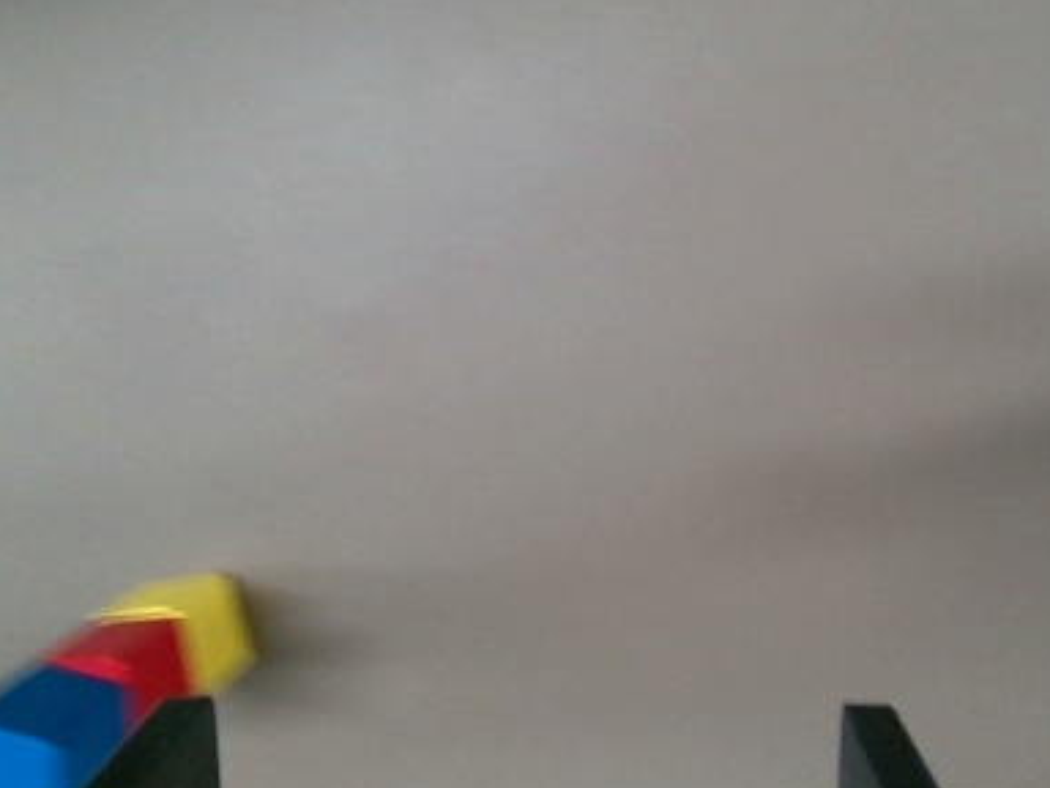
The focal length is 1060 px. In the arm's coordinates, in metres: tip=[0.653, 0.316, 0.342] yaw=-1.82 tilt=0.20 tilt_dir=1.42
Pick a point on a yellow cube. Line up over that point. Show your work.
Yellow cube: pixel (206, 603)
Going straight down, the gripper lands at: (726, 374)
Gap right in the image: about -0.263 m
Gap up in the image: about -0.119 m
Image right, in the arm's axes = (cos(yaw), sin(yaw)) = (cos(-1.82), sin(-1.82)) = (-0.247, -0.969)
Image up, in the arm's axes = (-sin(yaw), cos(yaw)) = (0.969, -0.247)
Move = gap right * image right + gap up * image up = -0.263 * (-0.247, -0.969) + (-0.119) * (0.969, -0.247) = (-0.050, 0.284) m
Target = tip + move = (0.653, 0.316) + (-0.050, 0.284) = (0.603, 0.600) m
Distance to move = sqrt((-0.050)^2 + 0.284^2) = 0.288 m
Already lined up (within 0.02 m)? 0.288 >= 0.02, so no
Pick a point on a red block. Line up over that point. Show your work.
Red block: pixel (132, 655)
Going straight down, the gripper lands at: (726, 374)
Gap right in the image: about -0.265 m
Gap up in the image: about -0.122 m
Image right, in the arm's axes = (cos(yaw), sin(yaw)) = (cos(-1.82), sin(-1.82)) = (-0.247, -0.969)
Image up, in the arm's axes = (-sin(yaw), cos(yaw)) = (0.969, -0.247)
Move = gap right * image right + gap up * image up = -0.265 * (-0.247, -0.969) + (-0.122) * (0.969, -0.247) = (-0.053, 0.287) m
Target = tip + move = (0.653, 0.316) + (-0.053, 0.287) = (0.600, 0.603) m
Distance to move = sqrt((-0.053)^2 + 0.287^2) = 0.292 m
Already lined up (within 0.02 m)? 0.292 >= 0.02, so no
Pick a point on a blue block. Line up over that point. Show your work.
Blue block: pixel (23, 745)
Going straight down, the gripper lands at: (726, 374)
Gap right in the image: about -0.279 m
Gap up in the image: about -0.138 m
Image right, in the arm's axes = (cos(yaw), sin(yaw)) = (cos(-1.82), sin(-1.82)) = (-0.247, -0.969)
Image up, in the arm's axes = (-sin(yaw), cos(yaw)) = (0.969, -0.247)
Move = gap right * image right + gap up * image up = -0.279 * (-0.247, -0.969) + (-0.138) * (0.969, -0.247) = (-0.065, 0.304) m
Target = tip + move = (0.653, 0.316) + (-0.065, 0.304) = (0.588, 0.620) m
Distance to move = sqrt((-0.065)^2 + 0.304^2) = 0.311 m
Already lined up (within 0.02 m)? 0.311 >= 0.02, so no
